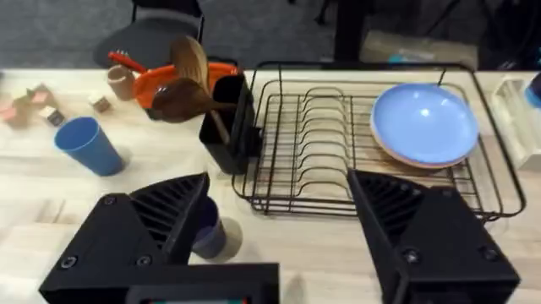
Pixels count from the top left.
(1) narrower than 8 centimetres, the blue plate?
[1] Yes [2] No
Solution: 2
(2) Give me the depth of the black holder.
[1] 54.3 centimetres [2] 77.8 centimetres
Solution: 1
